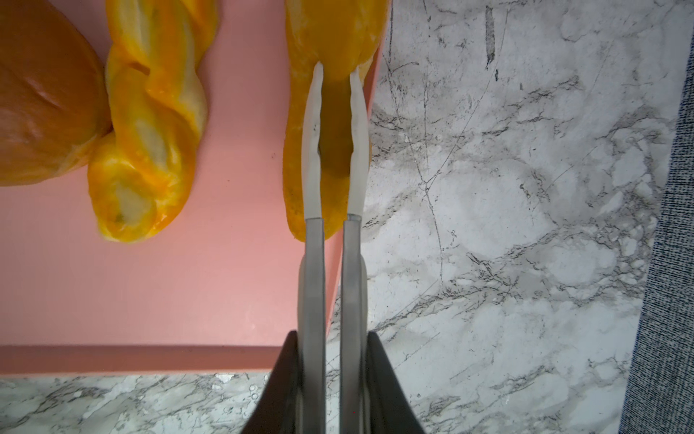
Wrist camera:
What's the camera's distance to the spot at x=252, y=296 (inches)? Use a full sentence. The camera sees the spot at x=252, y=296 at a depth of 7.5 inches.
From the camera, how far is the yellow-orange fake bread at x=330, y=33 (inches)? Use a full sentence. Measured from the camera, the yellow-orange fake bread at x=330, y=33 is 4.3 inches away.
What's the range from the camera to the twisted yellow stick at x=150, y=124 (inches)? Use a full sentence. From where the picture was taken, the twisted yellow stick at x=150, y=124 is about 5.2 inches away.
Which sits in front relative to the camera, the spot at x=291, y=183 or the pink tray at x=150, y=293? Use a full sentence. Measured from the camera, the closer of the spot at x=291, y=183 and the pink tray at x=150, y=293 is the spot at x=291, y=183.
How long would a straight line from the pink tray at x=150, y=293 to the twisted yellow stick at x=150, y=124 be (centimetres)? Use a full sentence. Measured point to point, the pink tray at x=150, y=293 and the twisted yellow stick at x=150, y=124 are 11.0 centimetres apart.
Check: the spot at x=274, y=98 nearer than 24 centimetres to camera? yep
